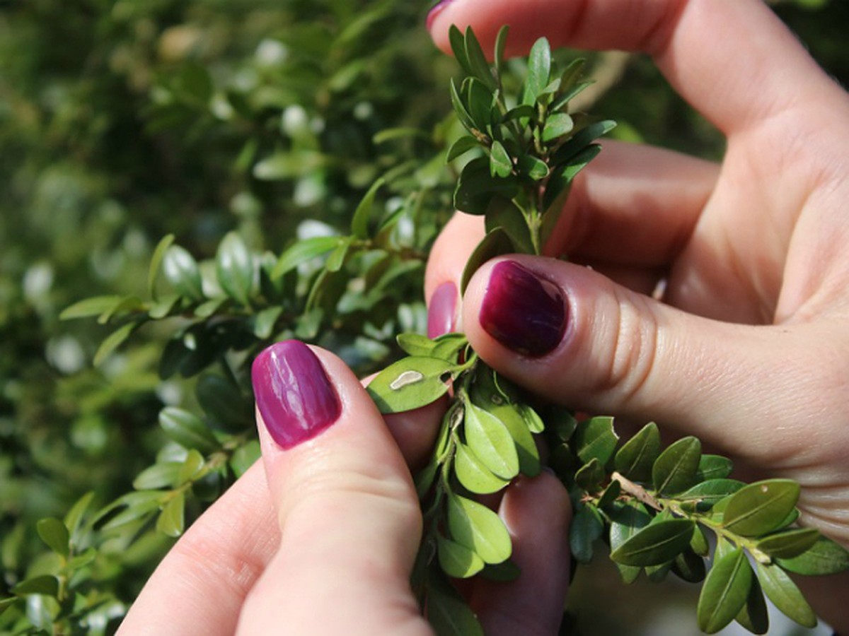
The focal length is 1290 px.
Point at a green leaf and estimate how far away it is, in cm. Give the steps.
Location: (410, 383)
Edges: (372, 397), (455, 368)
Span in the image = √((455 - 372)² + (397 - 368)²) = 88 px
Physical span ≈ 1.4 cm
Distance = focal length · physical span / span in the image = 1290 · 1.4 / 88 = 20.5 cm
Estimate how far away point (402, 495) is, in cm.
18.9
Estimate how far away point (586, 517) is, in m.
0.21
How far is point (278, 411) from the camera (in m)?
0.20
